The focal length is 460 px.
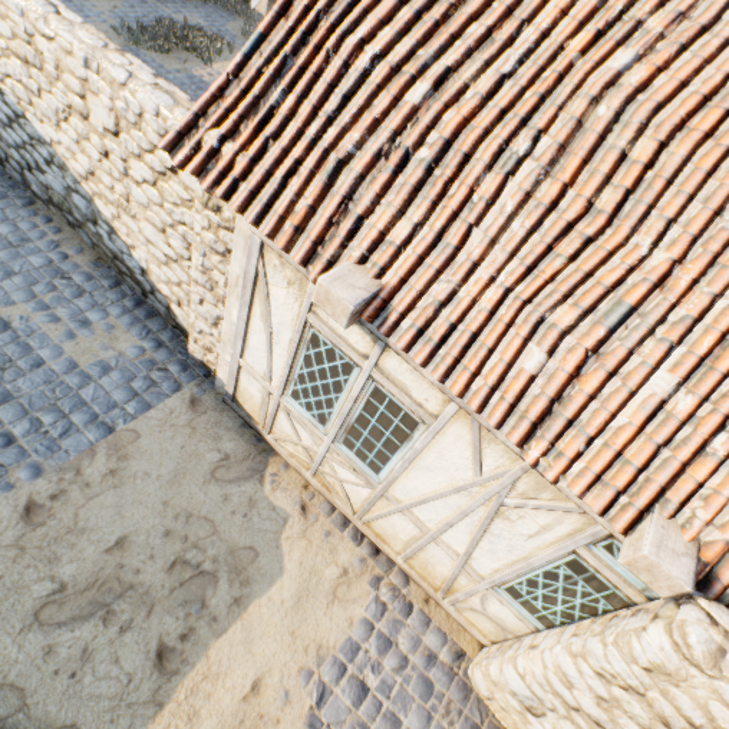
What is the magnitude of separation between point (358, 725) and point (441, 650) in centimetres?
118

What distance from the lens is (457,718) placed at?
4823 mm

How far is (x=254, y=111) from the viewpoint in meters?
4.07

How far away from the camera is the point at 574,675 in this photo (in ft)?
12.3

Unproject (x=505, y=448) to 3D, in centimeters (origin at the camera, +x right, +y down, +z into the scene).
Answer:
(113, 67, 361)

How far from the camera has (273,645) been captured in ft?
15.5

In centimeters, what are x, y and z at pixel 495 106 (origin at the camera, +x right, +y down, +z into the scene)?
(105, -205, 363)

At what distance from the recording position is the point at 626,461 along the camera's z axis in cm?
325

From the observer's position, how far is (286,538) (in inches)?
213

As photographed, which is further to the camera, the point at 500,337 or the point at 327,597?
the point at 327,597

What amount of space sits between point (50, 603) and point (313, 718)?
273 centimetres

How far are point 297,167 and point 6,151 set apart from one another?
593cm

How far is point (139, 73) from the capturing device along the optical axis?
15.5ft

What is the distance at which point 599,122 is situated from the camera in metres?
3.44

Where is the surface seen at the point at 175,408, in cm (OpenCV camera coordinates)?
(-240, 56, 596)

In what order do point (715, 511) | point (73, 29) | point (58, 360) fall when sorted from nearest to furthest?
point (715, 511) < point (73, 29) < point (58, 360)

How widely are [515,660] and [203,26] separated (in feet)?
49.6

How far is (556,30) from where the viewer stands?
3.61m

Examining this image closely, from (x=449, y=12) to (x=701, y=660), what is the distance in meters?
5.08

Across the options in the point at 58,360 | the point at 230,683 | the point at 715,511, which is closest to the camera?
the point at 715,511

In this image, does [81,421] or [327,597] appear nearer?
[327,597]

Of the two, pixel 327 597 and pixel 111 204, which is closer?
pixel 327 597

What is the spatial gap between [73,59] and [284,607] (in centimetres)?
624
